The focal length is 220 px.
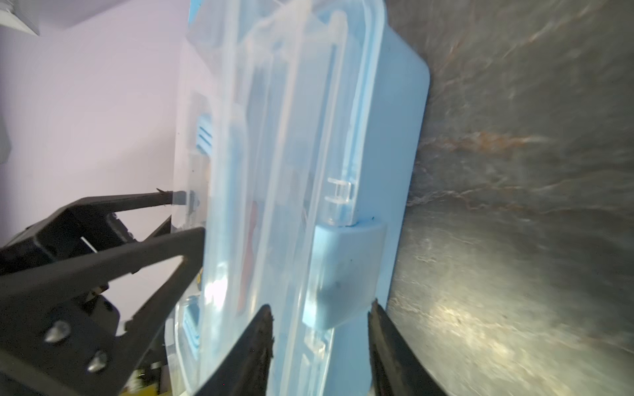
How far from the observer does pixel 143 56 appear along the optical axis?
0.490 metres

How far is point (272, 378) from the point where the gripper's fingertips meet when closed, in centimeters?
5.1

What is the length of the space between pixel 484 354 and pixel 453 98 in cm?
13.8

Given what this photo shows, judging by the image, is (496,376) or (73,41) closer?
(496,376)

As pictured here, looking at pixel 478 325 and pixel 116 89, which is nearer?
pixel 478 325

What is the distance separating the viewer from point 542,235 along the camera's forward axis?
0.347 ft

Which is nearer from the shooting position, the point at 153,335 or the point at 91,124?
the point at 153,335

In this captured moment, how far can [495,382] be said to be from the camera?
0.119 m

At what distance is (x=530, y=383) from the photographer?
0.357ft

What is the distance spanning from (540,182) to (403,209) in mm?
68

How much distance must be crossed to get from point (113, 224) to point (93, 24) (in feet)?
1.772

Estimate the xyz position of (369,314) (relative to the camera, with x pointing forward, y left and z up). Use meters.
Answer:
(0.090, -0.021, -0.046)

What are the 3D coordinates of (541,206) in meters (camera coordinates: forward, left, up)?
(0.106, -0.107, -0.006)

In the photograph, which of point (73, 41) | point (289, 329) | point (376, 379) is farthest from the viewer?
point (73, 41)

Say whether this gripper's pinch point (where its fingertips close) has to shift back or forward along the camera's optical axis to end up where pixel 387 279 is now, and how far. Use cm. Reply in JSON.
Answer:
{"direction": "forward", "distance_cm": 6.7}

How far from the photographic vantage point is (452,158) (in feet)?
0.446

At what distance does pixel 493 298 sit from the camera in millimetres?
120

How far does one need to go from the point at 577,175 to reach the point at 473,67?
0.235 feet

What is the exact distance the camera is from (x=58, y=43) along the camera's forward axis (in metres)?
0.434

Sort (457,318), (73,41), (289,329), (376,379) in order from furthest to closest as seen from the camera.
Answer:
(73,41) > (457,318) > (289,329) > (376,379)

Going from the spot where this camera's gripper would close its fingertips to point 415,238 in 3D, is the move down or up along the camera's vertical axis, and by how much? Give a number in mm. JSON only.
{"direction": "up", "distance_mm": 22}

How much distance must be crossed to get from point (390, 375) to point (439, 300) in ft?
0.303

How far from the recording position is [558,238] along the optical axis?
10.2 cm

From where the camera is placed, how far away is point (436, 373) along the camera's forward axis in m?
0.143

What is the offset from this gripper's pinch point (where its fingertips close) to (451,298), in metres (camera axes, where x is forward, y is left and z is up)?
(0.041, -0.082, -0.010)

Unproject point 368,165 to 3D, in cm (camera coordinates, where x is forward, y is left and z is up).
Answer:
(10.4, -2.4, 1.2)

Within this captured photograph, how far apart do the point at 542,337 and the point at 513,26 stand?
0.144m
